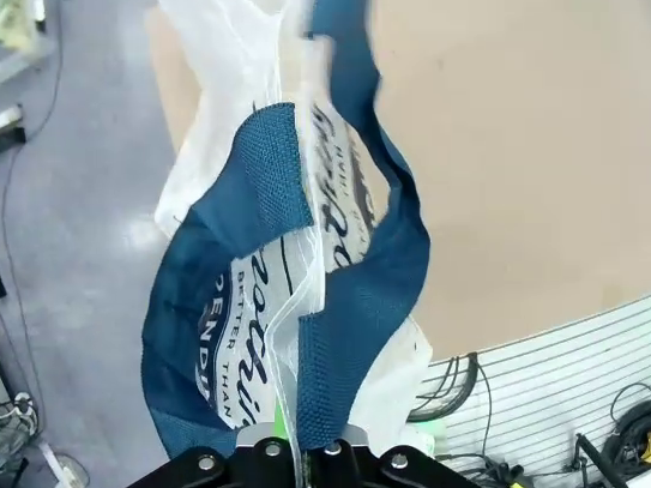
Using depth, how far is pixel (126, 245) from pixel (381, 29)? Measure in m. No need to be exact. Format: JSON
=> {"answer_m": 1.32}
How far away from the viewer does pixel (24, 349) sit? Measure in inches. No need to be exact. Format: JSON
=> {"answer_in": 65}
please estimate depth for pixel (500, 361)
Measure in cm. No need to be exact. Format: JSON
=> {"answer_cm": 77}
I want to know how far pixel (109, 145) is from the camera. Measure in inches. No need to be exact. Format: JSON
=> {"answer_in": 57}
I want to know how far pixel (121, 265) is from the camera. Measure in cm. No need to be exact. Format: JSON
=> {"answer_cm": 153}
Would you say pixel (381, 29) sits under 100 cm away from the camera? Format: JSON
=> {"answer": true}
